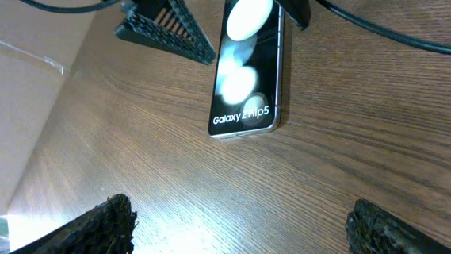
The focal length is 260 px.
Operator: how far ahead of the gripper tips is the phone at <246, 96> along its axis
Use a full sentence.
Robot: The forward distance from the fingertips along the tool axis to the phone at <246, 96> is 13.0 centimeters.
